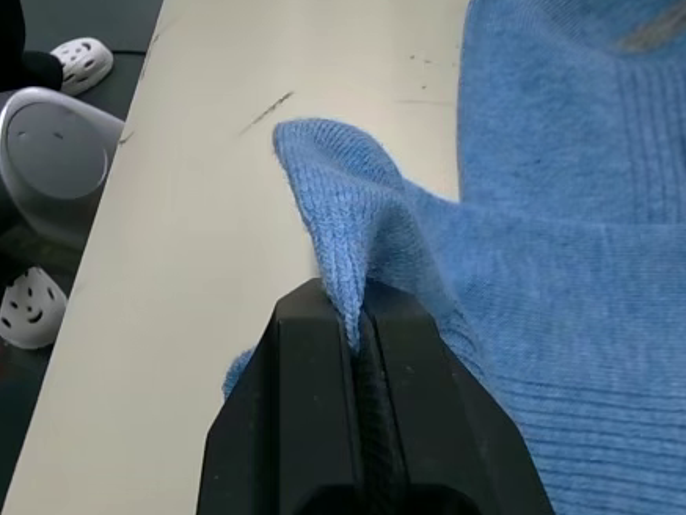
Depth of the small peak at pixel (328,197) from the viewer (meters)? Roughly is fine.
0.09 meters

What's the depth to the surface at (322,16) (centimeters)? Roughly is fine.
19 centimeters

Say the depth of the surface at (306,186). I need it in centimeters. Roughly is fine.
9 centimeters

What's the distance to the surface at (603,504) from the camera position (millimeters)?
120 millimeters

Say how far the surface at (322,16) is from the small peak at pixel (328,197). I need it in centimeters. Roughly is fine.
12 centimeters

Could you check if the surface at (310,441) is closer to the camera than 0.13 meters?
yes

